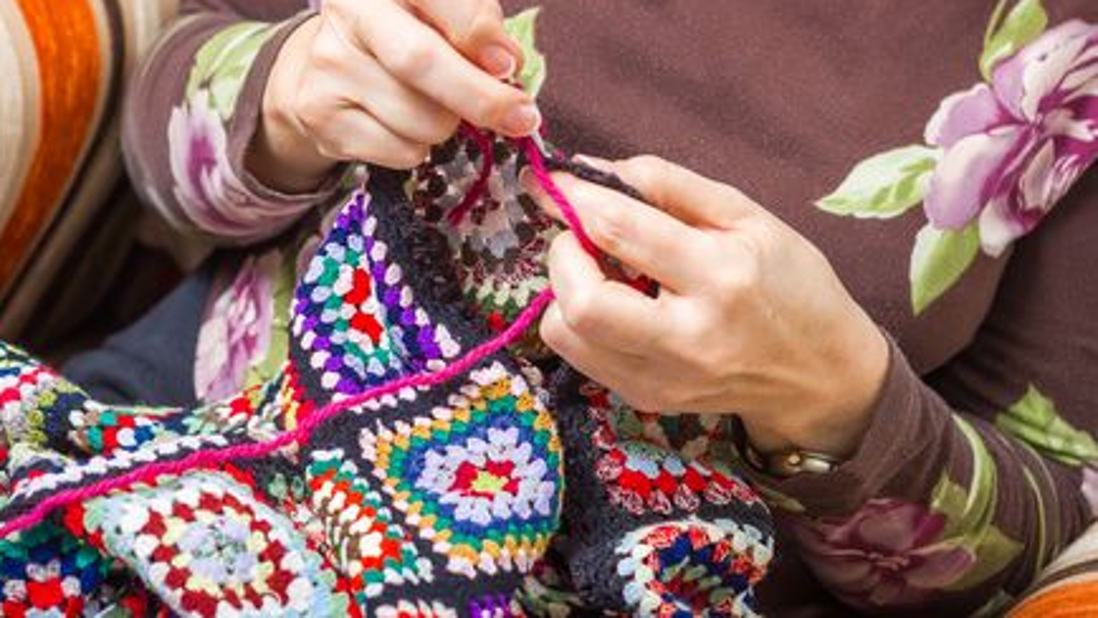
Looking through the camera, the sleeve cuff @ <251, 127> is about 127.4cm away.
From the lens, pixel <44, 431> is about 117.9cm away.
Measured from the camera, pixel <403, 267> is 116.7cm away.
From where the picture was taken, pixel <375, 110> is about 114.8cm away.
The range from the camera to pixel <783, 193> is 126.2cm.
